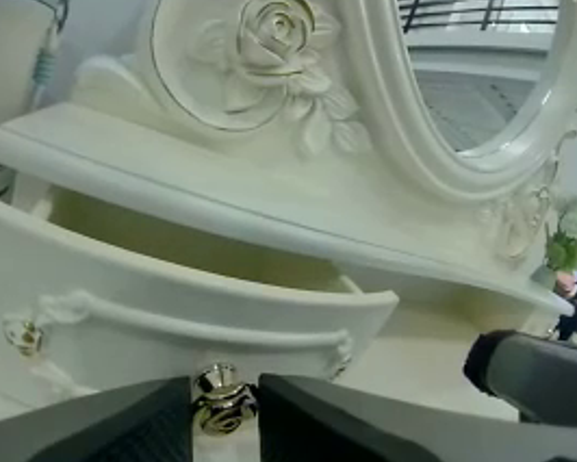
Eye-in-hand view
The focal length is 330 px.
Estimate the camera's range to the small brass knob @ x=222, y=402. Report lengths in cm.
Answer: That's 10.2 centimetres.
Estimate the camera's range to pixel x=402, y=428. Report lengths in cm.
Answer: That's 6.9 centimetres.
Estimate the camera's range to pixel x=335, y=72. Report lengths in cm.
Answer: That's 26.1 centimetres.
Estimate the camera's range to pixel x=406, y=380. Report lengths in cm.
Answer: That's 25.2 centimetres.
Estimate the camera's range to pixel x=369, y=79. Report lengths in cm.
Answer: That's 26.4 centimetres.
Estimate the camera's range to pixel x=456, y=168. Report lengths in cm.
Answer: That's 35.4 centimetres.
